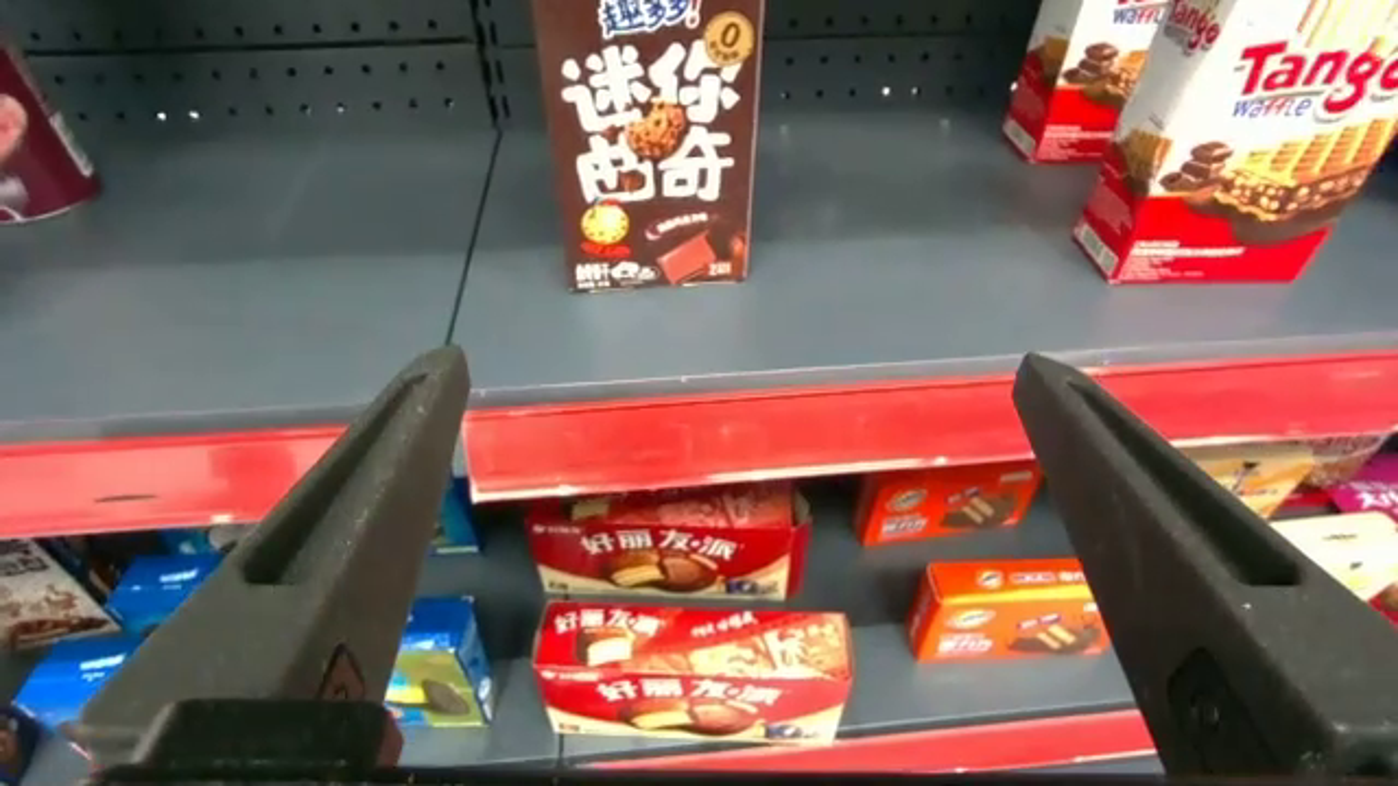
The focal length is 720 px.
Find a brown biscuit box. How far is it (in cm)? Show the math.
Location: (647, 64)
Opposite edges: (551, 146), (754, 146)
Span in the image = 754 - 551 = 203 px
True span: about 7.8 cm
Distance from the camera = focal length * true span / span in the image = 720 * 7.8 / 203 = 27.7 cm
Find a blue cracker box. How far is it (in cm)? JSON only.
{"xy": [440, 684], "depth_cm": 50.1}
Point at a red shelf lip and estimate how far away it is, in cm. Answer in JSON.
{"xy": [1099, 734], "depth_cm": 53.4}
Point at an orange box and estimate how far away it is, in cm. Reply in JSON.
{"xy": [1001, 608], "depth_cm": 50.5}
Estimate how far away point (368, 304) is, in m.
0.33
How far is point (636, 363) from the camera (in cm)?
27.3
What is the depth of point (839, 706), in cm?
47.9
